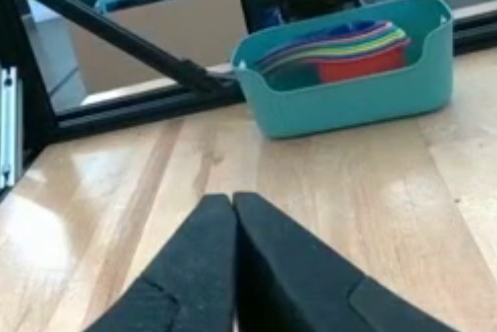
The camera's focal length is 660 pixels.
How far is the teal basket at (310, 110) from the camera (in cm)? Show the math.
True span ≈ 17.8 cm
Edges: (242, 90), (450, 48)
Span in the image = √((450 - 242)² + (90 - 48)²) = 212 px
Distance = focal length × true span / span in the image = 660 × 17.8 / 212 = 55.4 cm
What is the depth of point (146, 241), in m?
0.51
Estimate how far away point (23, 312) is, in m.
0.46
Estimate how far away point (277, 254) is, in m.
0.08
